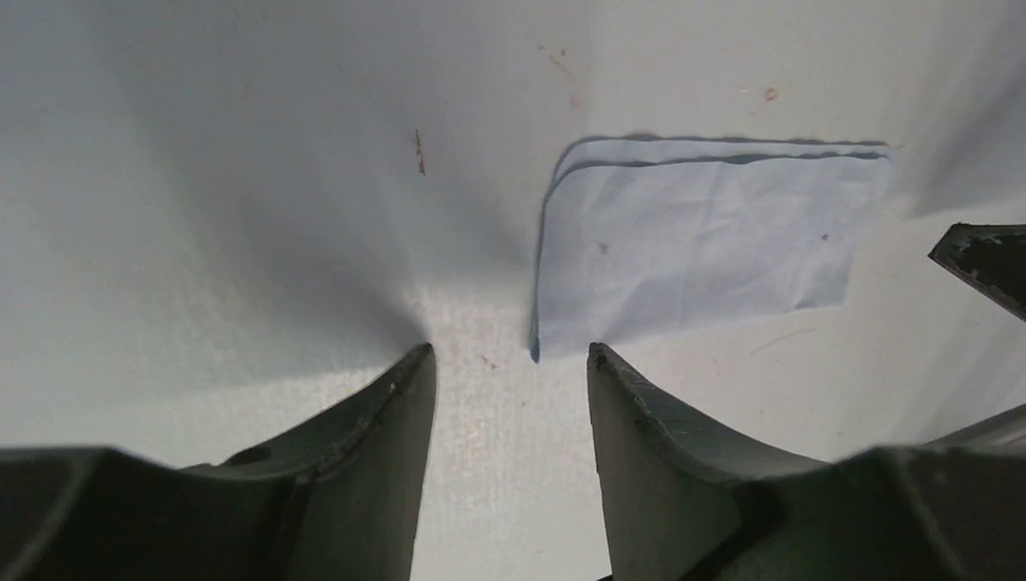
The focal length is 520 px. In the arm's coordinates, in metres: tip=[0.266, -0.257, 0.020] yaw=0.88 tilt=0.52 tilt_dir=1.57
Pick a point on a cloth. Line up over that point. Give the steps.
Cloth: at (699, 230)
Going straight down, the gripper lands at: (495, 333)
Error right in the image ≈ 0.072 m
Error up in the image ≈ 0.021 m
Image right, in the arm's axes = (cos(yaw), sin(yaw)) = (cos(0.88), sin(0.88)) = (0.637, 0.771)
Image up, in the arm's axes = (-sin(yaw), cos(yaw)) = (-0.771, 0.637)
Move = error right × image right + error up × image up = 0.072 × (0.637, 0.771) + 0.021 × (-0.771, 0.637) = (0.030, 0.069) m
Goal = tip + move = (0.266, -0.257) + (0.030, 0.069) = (0.296, -0.188) m
Length of the move = √(0.030² + 0.069²) = 0.075 m
Already lined up (within 0.02 m)? 0.075 ≥ 0.02, so no
